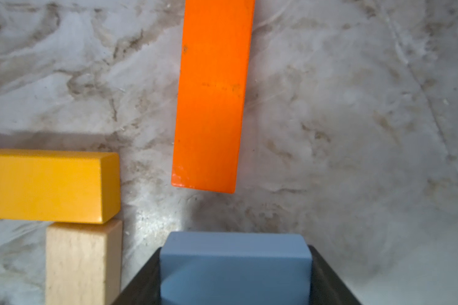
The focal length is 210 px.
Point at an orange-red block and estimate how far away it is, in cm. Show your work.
Position in the image: (213, 77)
Edges: (179, 74), (246, 81)
Apparent span = sqrt((246 - 179)^2 + (81 - 74)^2) = 67 px
True span: about 2.9 cm
Depth = focal length * true span / apparent span = 210 * 2.9 / 67 = 9.1 cm
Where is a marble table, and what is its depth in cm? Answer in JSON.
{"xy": [392, 116], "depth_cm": 10.1}
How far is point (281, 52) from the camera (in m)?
0.100
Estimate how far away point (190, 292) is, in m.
0.082
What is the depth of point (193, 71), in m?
0.088
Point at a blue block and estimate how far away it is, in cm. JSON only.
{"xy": [235, 272], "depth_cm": 8.1}
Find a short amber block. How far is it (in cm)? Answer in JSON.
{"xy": [41, 186], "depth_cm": 9.4}
